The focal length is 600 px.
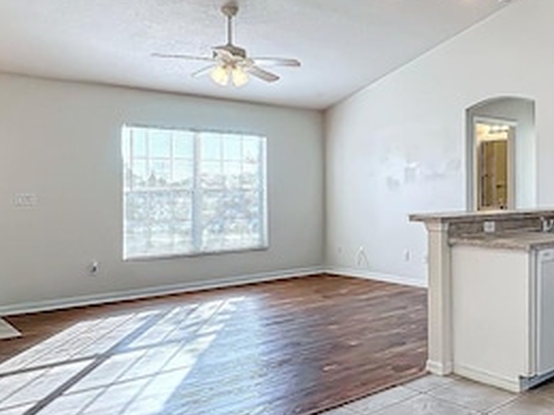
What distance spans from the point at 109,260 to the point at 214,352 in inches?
117

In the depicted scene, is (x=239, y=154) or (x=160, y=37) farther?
(x=239, y=154)

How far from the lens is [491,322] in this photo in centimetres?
355

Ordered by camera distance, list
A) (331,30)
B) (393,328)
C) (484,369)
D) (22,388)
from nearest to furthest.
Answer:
(484,369) < (22,388) < (393,328) < (331,30)

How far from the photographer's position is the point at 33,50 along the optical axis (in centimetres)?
621

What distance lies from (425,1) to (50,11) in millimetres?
3263

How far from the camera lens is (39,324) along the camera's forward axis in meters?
6.26

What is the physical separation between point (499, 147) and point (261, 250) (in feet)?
12.3

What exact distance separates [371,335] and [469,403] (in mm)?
1727

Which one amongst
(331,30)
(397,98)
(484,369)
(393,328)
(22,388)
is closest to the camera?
(484,369)

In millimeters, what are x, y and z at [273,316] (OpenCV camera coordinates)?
(35, 1052, 6021)

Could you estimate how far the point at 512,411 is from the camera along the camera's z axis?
3.10 meters

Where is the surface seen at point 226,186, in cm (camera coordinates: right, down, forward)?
(-55, -29, 818)

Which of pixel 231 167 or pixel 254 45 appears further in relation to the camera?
pixel 231 167

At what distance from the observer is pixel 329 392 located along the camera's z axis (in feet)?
12.0

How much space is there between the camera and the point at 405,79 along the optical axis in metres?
7.32

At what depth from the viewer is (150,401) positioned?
12.5ft

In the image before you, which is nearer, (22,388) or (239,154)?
(22,388)

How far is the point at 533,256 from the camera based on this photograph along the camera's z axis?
3299mm

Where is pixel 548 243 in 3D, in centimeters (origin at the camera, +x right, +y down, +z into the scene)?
(166, 22, 338)

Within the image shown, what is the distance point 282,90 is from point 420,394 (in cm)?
507

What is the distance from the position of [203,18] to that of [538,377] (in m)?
4.15

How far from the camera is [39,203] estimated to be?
23.0 ft
